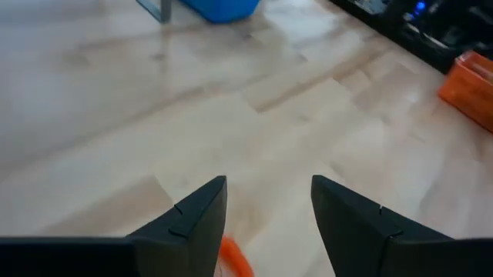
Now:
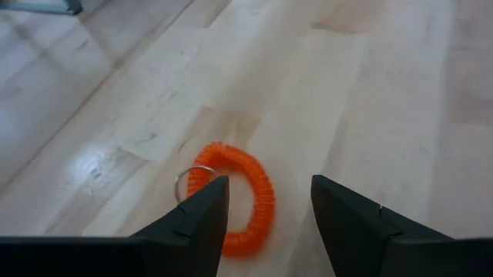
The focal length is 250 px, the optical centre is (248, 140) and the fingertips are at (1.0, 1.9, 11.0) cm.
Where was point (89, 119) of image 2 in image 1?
[140, 135]
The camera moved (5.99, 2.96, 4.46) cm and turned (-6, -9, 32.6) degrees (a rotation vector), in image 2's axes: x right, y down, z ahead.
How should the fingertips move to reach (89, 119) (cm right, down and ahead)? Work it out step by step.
In image 1: (140, 135)
Lens distortion: small
Corrected for the turn = (140, 135) rotated by (6, 9, -32.6) degrees = (189, 156)
Disparity in x = 189 - 89 = 100 px
Pixels from centre = 189 - 248 = -59 px
Depth = (focal length * move right - pixels from centre * move ahead) / disparity = (250 * 5.99 - (-59) * 4.46) / 100 = (1497.5 - (-263.14)) / 100 = 1760.64 / 100 = 17.6 cm
Right of the camera = (x - centre x) * depth / focal length = (89 - 248) * 17.6 / 250 = -11.2 cm
Down from the camera = (y - centre y) * depth / focal length = (119 - 140) * 17.6 / 250 = -1.5 cm
Offset = (right, down, depth) - fingertips = (-11.2, -1.5, 17.6) - (1.0, 1.9, 11.0) = (-12.2, -3.4, 6.6) cm
Between the fingers? no
